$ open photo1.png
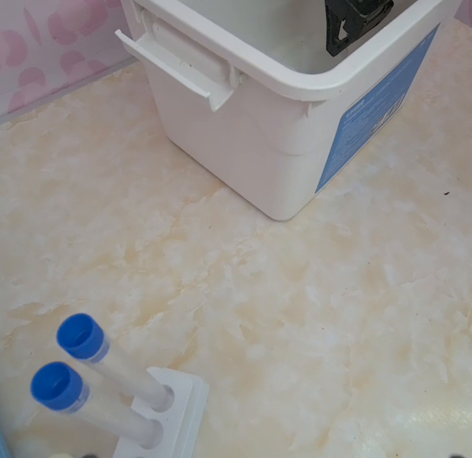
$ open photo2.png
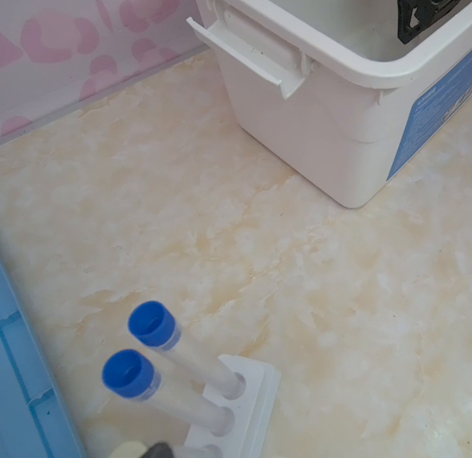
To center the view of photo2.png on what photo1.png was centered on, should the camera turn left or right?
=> right
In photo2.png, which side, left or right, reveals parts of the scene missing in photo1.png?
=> left
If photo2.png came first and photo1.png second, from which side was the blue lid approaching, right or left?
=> right
